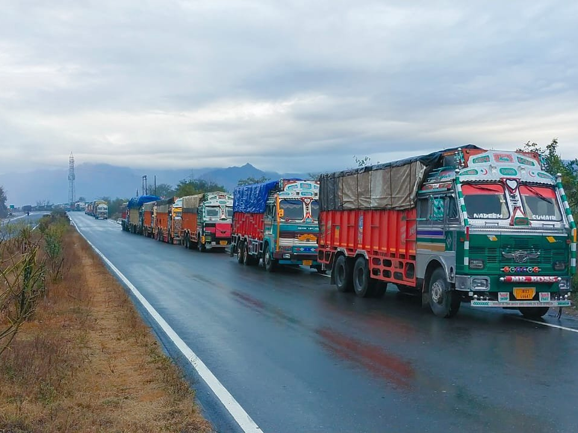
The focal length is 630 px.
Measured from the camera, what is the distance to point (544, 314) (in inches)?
505

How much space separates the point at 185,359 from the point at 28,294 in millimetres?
3826

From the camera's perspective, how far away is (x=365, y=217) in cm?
1591

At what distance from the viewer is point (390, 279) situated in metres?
14.6

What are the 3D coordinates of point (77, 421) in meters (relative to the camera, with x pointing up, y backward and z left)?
(-1.96, -6.03, 2.02)

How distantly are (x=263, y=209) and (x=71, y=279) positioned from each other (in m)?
8.06

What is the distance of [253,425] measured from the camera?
20.0ft

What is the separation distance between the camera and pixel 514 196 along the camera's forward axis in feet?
39.9

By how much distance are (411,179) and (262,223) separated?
11273 millimetres

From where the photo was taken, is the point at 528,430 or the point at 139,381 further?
the point at 139,381

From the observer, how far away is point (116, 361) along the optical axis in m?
8.83

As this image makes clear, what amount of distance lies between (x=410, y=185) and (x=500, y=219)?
238 cm

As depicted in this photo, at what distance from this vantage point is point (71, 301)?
14.4 meters

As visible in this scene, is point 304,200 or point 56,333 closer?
point 56,333

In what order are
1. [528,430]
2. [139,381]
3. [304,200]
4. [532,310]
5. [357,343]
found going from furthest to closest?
[304,200]
[532,310]
[357,343]
[139,381]
[528,430]

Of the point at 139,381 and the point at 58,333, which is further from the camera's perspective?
the point at 58,333

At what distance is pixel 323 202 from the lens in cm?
1885

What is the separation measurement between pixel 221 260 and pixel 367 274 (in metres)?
14.1

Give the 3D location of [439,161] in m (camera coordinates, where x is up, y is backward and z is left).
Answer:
(1.14, -13.15, -3.12)

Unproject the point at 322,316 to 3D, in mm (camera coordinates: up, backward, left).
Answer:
(-2016, -12786, -676)

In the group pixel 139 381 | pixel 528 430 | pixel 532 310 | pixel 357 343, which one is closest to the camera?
pixel 528 430

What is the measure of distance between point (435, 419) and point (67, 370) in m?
4.65

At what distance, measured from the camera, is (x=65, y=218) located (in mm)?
75698
